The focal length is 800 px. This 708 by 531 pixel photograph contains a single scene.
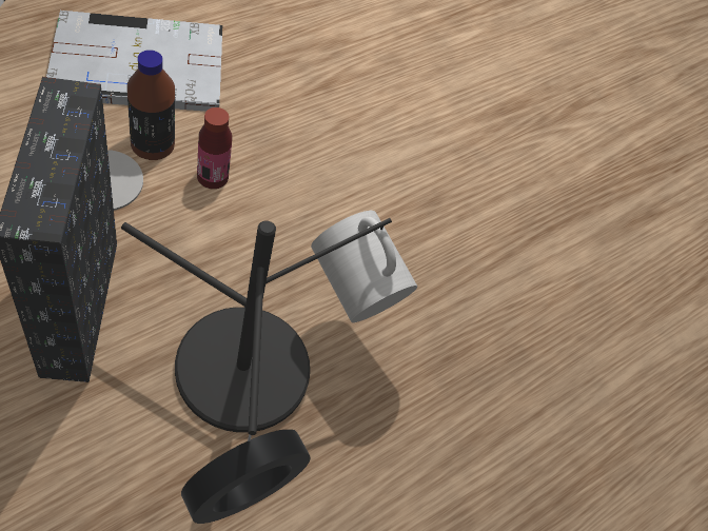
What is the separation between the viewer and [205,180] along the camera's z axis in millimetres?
1047

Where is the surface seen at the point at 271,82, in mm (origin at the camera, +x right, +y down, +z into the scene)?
(-124, -274, 1188)

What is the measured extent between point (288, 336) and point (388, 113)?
0.422m

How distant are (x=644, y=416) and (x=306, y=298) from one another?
43.9cm

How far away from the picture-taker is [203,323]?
0.933 metres

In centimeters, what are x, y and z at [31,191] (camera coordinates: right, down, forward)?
(-27.9, -6.4, 67.5)

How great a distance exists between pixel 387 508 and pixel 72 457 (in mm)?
343

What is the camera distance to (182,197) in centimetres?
104.3

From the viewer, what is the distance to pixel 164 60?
1.148 metres

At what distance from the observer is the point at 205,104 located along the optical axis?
44.16 inches

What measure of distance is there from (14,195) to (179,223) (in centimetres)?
35.6

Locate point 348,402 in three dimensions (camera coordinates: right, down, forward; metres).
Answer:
(-0.007, 0.160, 0.929)

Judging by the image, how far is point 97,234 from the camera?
82.9 centimetres

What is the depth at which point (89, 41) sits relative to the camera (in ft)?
3.742

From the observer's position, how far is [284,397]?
902 millimetres

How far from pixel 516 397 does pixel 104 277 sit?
20.13 inches

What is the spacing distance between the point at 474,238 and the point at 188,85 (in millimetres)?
459

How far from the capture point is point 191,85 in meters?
1.131
